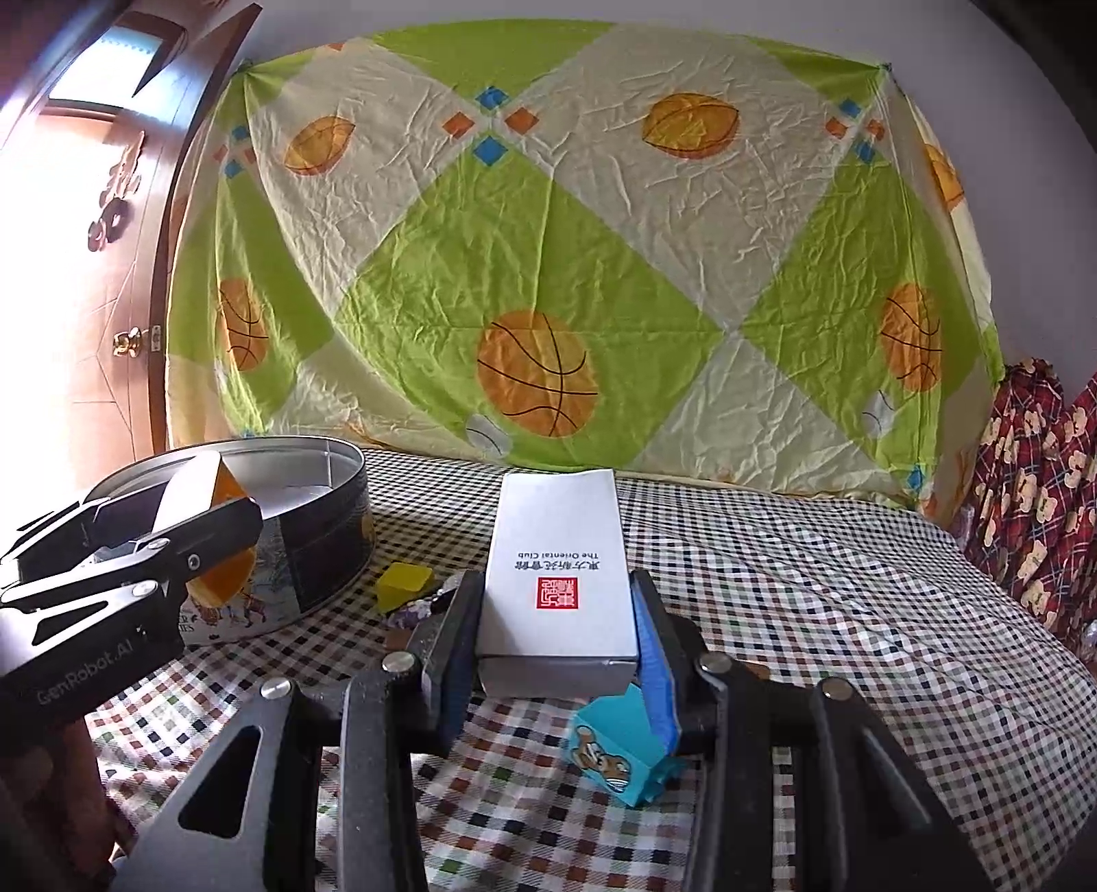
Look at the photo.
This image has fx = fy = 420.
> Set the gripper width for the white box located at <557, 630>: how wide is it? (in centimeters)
3.9 cm
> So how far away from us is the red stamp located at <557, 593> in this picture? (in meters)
0.109 m
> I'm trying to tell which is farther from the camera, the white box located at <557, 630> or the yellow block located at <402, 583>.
the yellow block
